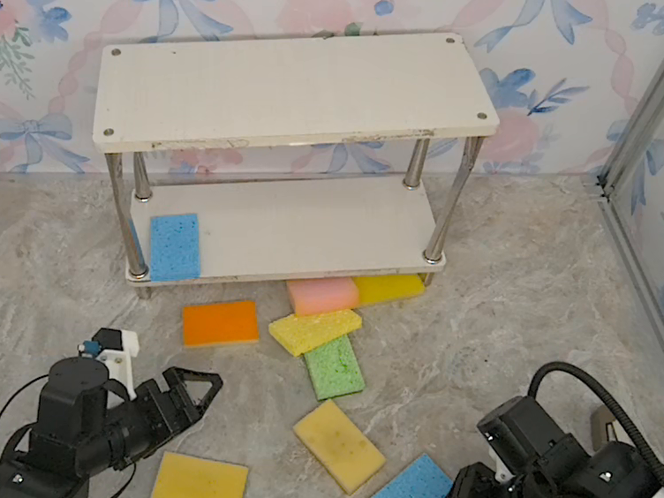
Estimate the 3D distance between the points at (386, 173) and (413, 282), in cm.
28.0
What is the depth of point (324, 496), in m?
0.869
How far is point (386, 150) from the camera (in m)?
1.230
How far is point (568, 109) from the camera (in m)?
1.151
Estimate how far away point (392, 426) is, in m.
0.929
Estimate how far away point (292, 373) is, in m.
0.977
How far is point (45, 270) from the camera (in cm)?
110.0
